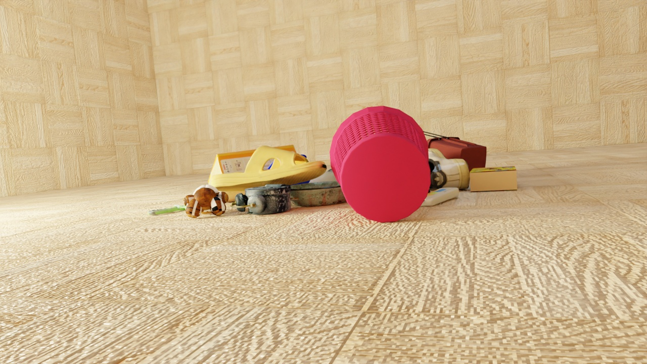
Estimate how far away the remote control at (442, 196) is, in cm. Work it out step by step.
Edge pixels: (422, 203), (459, 191)
Physical span across the view ~ 7.1 cm
Span in pixels = sqrt((459 - 422)**2 + (203 - 191)**2) = 39 px
Focal length ~ 460 px
Distance = focal length * physical span / span in pixels = 460 * 7.1 / 39 = 83.7 cm
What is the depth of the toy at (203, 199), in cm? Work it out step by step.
Edge pixels: (184, 201), (228, 201)
Physical span across the view ~ 8.8 cm
Span in pixels = 228 - 184 = 44 px
Distance = focal length * physical span / span in pixels = 460 * 8.8 / 44 = 92.0 cm
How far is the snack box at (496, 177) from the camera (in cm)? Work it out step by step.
Edge pixels: (469, 180), (516, 178)
Physical span across the view ~ 10.0 cm
Span in pixels = sqrt((516 - 469)**2 + (180 - 178)**2) = 47 px
Distance = focal length * physical span / span in pixels = 460 * 10.0 / 47 = 97.9 cm
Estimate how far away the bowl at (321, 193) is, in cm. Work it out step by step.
Edge pixels: (290, 195), (342, 192)
Physical span across the view ~ 10.9 cm
Span in pixels = sqrt((342 - 290)**2 + (195 - 192)**2) = 52 px
Distance = focal length * physical span / span in pixels = 460 * 10.9 / 52 = 96.4 cm
